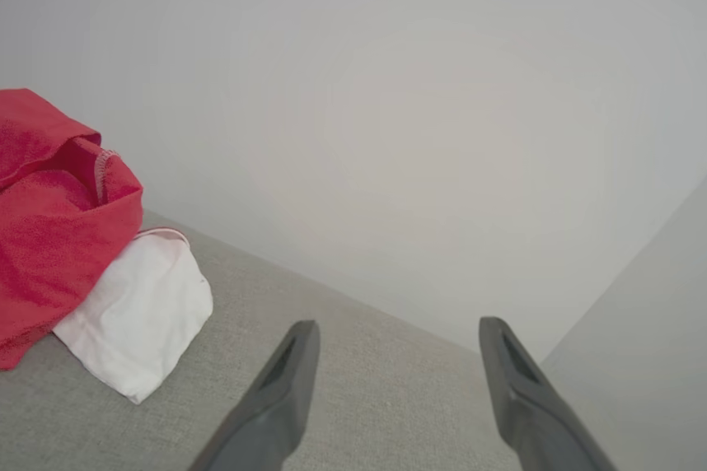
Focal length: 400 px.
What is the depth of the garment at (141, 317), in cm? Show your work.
True span ≈ 9.4 cm
Edge pixels: (92, 372), (194, 259)
Apparent span = sqrt((194 - 92)^2 + (372 - 259)^2) = 152 px
Depth = focal length * true span / apparent span = 400 * 9.4 / 152 = 24.7 cm
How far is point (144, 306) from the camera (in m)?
0.255
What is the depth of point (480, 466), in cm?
33.2
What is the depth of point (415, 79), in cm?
55.7
